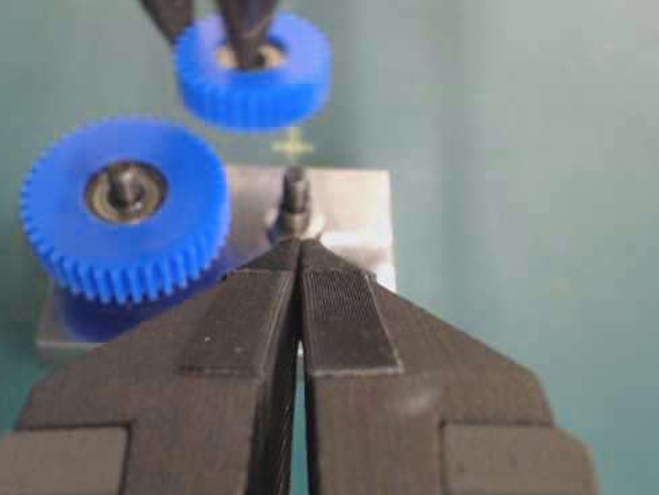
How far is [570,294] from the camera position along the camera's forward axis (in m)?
0.310

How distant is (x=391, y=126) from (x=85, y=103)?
0.127 metres

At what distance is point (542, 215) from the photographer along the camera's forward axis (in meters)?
0.331

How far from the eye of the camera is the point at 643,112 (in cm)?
36.6

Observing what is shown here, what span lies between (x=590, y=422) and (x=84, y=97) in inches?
9.19

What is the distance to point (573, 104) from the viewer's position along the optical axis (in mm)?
367

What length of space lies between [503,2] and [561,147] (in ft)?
0.305

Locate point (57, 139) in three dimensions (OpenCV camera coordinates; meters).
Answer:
(-0.109, -0.043, 0.340)

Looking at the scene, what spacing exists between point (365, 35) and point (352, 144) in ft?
0.222

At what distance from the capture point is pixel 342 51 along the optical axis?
377mm

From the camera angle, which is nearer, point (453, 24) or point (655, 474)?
point (655, 474)

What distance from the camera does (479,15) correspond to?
1.304ft

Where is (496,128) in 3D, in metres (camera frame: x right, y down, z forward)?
(0.069, -0.049, 0.356)

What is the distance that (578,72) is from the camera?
0.379m

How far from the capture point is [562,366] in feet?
0.958
